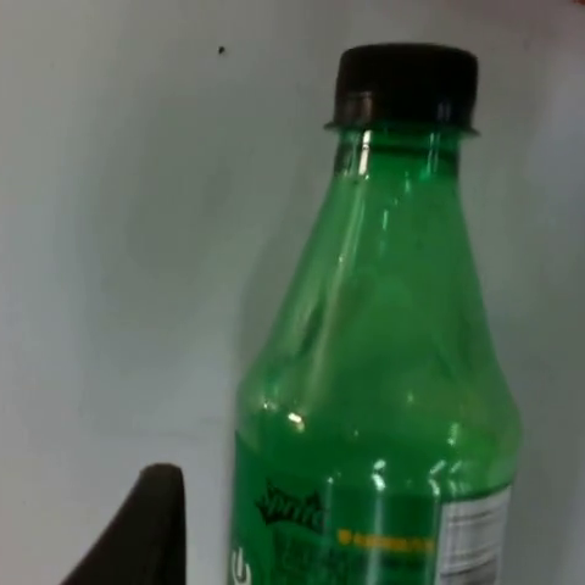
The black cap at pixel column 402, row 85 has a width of 0.7 inches.
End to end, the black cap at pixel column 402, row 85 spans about 1.2 inches.
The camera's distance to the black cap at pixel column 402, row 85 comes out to 6.1 inches.
